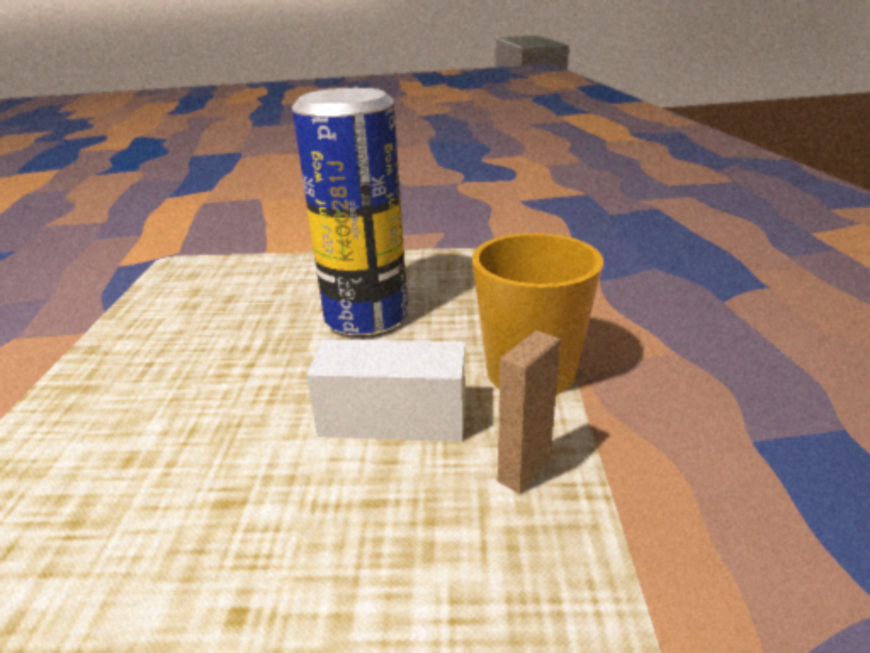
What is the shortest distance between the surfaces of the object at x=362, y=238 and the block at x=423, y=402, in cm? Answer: 6 cm.
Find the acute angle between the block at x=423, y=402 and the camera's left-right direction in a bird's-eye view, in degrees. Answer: 5°.
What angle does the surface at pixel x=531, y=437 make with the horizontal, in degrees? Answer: 90°.
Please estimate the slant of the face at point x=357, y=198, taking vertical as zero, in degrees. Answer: 0°.
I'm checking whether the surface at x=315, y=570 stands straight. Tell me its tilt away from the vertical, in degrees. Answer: 90°.
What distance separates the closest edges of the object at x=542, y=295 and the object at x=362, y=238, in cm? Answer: 6 cm.
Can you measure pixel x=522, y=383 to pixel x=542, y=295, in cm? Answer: 6 cm.
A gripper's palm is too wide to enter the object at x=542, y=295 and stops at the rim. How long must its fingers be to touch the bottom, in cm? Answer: 6 cm.
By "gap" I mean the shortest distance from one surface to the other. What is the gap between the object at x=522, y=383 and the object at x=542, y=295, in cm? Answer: 3 cm.
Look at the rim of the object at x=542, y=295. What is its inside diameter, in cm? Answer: 6 cm.
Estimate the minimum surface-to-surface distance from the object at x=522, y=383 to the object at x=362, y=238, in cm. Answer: 13 cm.
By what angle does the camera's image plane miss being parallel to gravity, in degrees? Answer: 31°.
